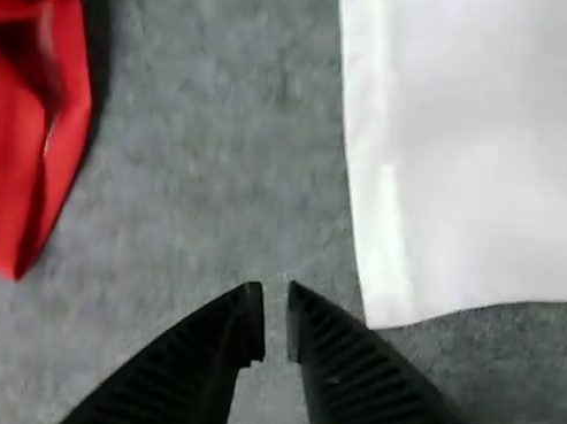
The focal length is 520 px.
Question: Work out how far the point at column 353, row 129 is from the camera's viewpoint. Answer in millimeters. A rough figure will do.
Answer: ~190 mm.

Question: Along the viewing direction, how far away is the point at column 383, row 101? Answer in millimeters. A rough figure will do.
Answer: ~186 mm.

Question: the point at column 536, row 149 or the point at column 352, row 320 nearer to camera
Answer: The point at column 352, row 320.

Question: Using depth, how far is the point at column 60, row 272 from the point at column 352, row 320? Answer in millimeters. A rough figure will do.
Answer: ~140 mm.

